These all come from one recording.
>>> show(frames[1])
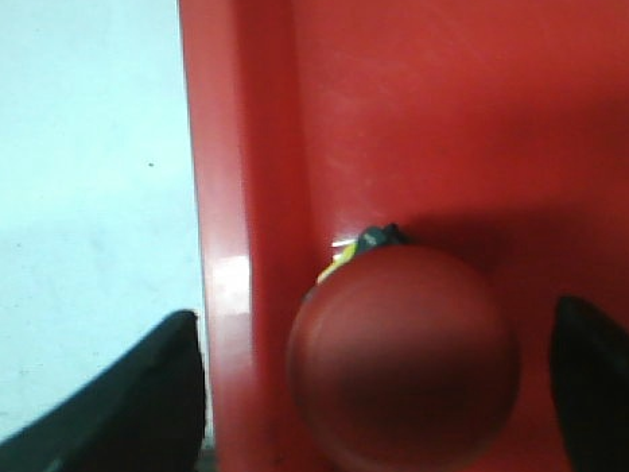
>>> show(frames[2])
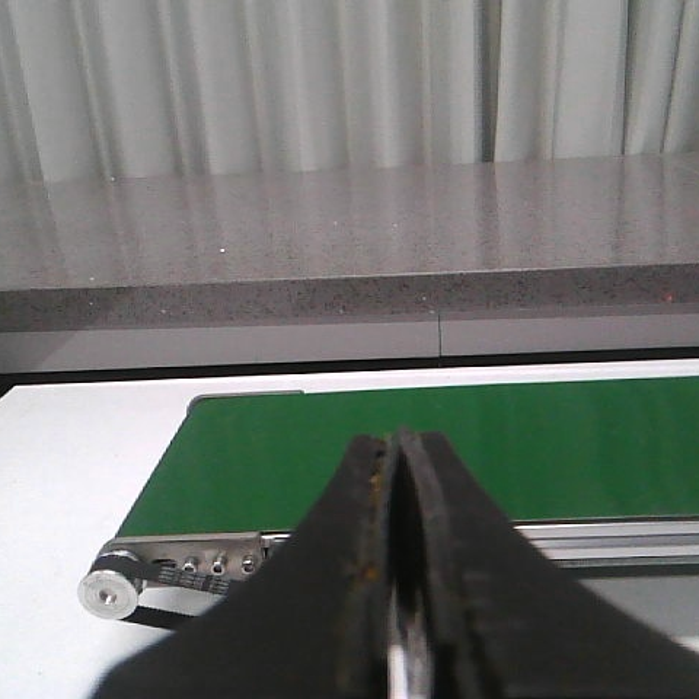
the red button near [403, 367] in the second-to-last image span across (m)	0.037
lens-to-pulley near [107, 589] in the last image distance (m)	0.329
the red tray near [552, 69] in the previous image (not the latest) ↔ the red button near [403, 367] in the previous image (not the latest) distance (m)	0.106
